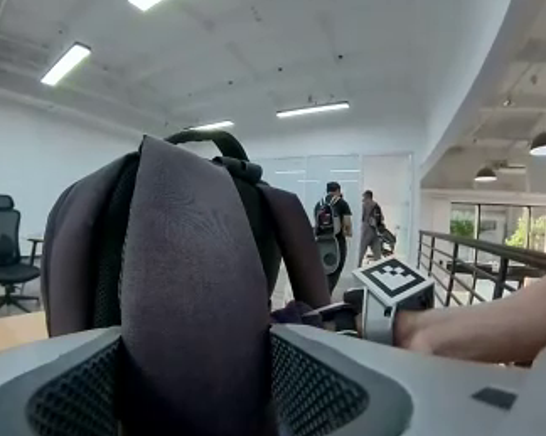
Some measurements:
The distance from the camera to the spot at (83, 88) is 336.7 centimetres.
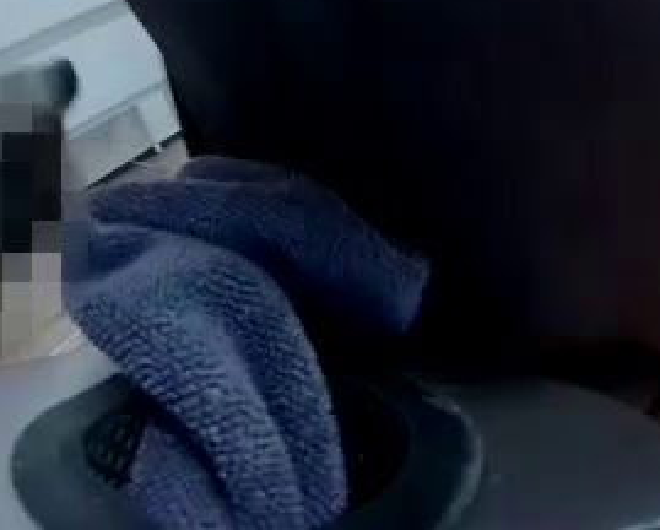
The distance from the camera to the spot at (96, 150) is 282.0 centimetres.
